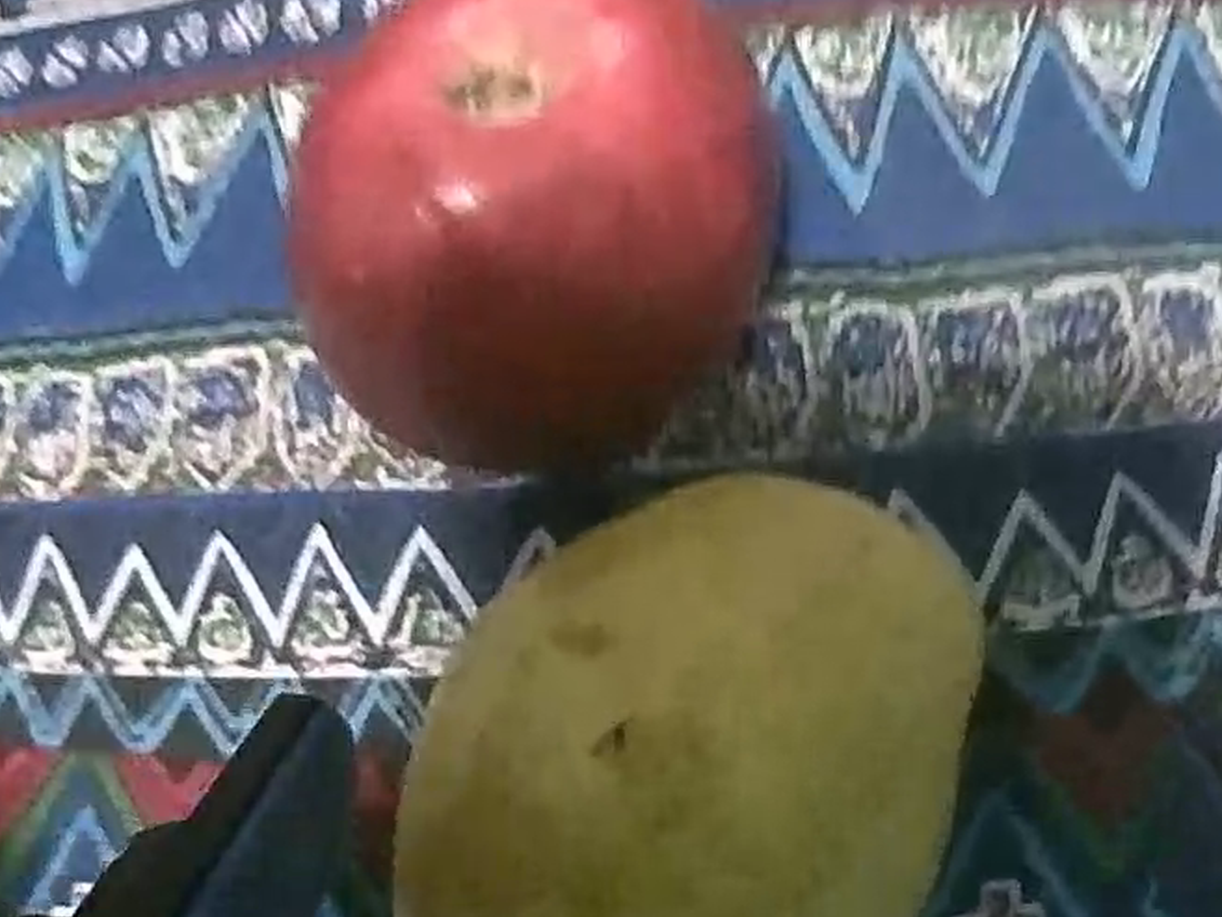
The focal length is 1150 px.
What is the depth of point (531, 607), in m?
0.12
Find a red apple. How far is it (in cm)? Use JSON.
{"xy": [540, 173], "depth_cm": 13.1}
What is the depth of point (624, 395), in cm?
14.9
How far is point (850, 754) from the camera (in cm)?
10.9
